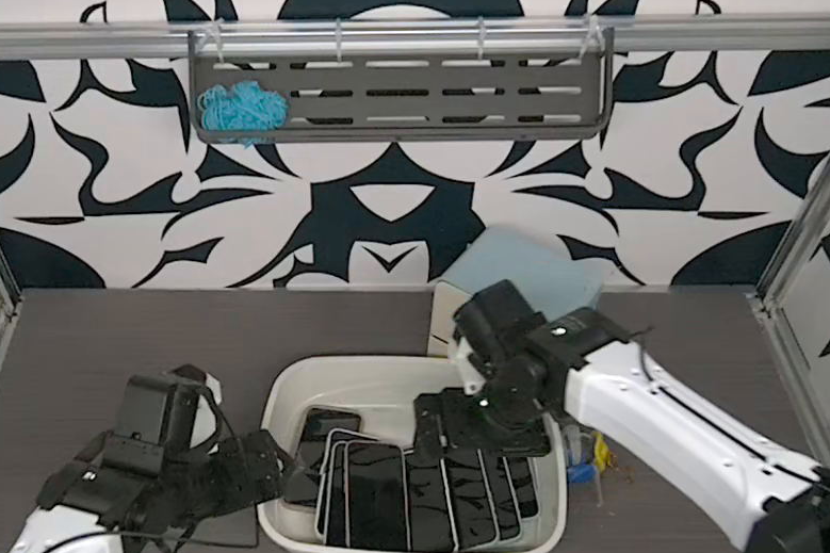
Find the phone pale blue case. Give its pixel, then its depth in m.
(479, 515), 0.952 m
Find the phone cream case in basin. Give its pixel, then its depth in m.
(373, 522), 0.934 m
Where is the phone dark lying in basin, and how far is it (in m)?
(303, 468), 1.009 m
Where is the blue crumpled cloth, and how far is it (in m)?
(245, 112), 0.922 m
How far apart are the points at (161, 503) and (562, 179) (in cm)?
76.5
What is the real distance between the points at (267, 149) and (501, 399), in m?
0.54
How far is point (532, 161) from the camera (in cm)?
109.8
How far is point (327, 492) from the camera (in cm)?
95.1
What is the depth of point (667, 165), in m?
1.11
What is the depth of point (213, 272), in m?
1.23
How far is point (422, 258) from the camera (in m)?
1.21
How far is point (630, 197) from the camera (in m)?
1.14
